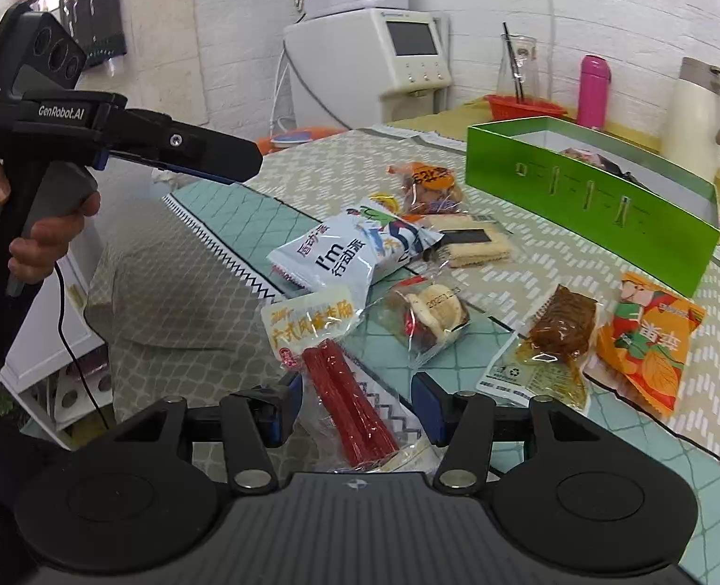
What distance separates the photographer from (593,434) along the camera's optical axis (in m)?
0.06

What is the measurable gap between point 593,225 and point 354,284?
0.736ft

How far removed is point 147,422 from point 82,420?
1.00 meters

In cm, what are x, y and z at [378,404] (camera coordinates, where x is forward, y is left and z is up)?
(16.6, -0.9, -5.5)

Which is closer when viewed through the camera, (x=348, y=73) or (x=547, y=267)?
(x=547, y=267)

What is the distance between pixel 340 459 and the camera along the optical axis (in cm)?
13.4

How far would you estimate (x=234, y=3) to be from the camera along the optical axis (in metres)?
0.74

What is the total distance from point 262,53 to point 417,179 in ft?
3.19

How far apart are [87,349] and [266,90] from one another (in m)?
0.94

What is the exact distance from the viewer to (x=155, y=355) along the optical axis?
193mm

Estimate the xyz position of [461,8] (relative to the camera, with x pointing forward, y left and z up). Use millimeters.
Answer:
(643, -259, 720)

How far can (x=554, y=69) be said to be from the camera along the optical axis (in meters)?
0.58

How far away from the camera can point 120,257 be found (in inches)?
11.55

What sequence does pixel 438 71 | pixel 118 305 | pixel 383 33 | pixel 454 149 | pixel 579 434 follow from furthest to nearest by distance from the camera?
pixel 438 71 > pixel 383 33 > pixel 454 149 > pixel 118 305 > pixel 579 434

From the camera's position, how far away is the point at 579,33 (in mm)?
478

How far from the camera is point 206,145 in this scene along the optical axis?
11.9 cm

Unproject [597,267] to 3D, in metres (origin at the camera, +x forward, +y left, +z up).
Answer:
(0.238, -0.194, 0.020)

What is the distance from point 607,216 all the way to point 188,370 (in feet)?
1.11

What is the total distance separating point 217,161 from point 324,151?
1.378 ft

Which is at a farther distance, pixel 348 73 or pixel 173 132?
pixel 348 73

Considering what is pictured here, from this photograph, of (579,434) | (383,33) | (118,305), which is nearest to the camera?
(579,434)

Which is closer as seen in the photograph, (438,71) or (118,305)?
(118,305)

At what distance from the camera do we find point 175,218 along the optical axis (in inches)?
14.25
